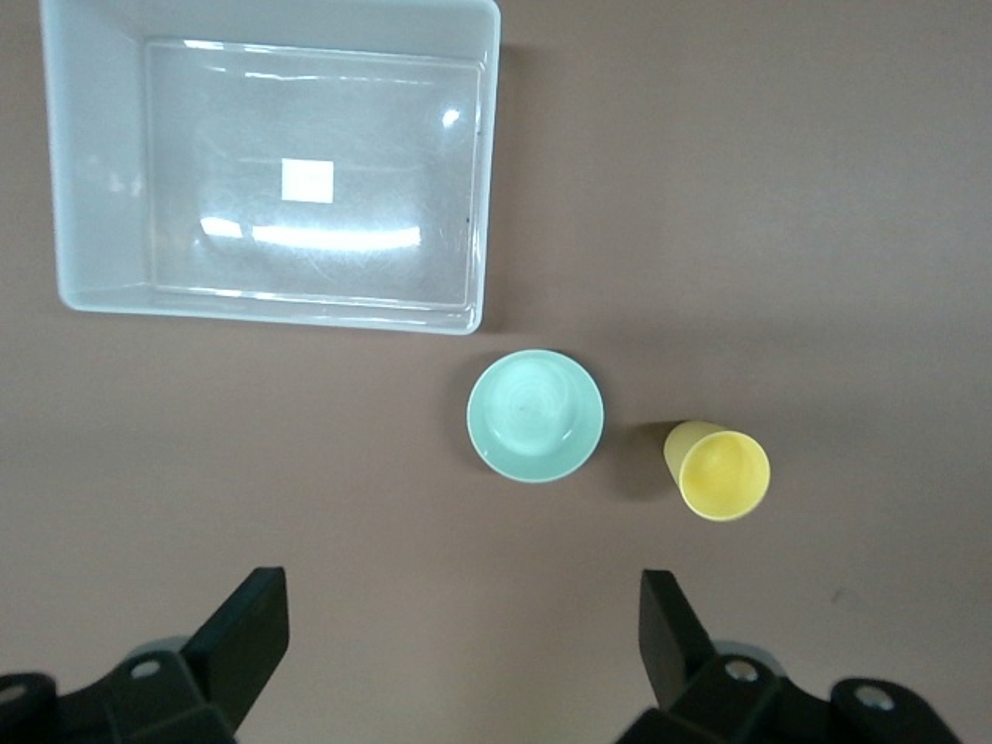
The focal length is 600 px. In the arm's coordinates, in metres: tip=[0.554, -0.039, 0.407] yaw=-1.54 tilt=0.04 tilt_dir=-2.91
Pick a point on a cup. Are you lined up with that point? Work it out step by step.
Cup: pixel (721, 471)
Where the gripper would land: (486, 388)
Error right in the picture ≈ 0.215 m
Error up in the picture ≈ -0.078 m
Picture right, in the arm's axes = (cos(yaw), sin(yaw)) = (cos(-1.54), sin(-1.54)) = (0.031, -1.000)
Picture up, in the arm's axes = (-sin(yaw), cos(yaw)) = (1.000, 0.031)
Move = error right * picture right + error up * picture up = 0.215 * (0.031, -1.000) + (-0.078) * (1.000, 0.031) = (-0.071, -0.217) m
Target = tip + move = (0.554, -0.039) + (-0.071, -0.217) = (0.483, -0.256) m
Length of the move = sqrt((-0.071)^2 + (-0.217)^2) = 0.228 m
Lined up (within 0.02 m)? 0.228 >= 0.02, so no
